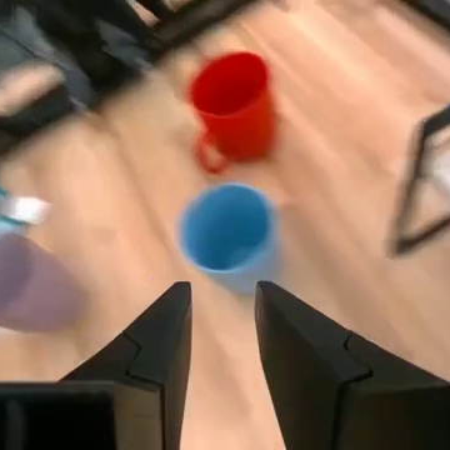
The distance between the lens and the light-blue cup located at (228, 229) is 15.0 inches.
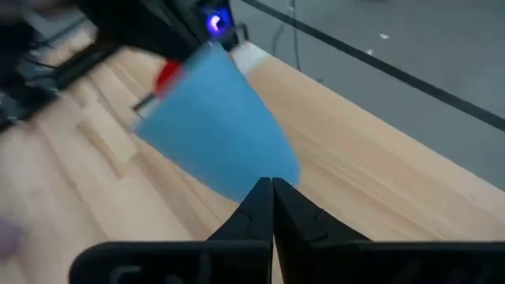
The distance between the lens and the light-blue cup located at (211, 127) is 5.6 inches.
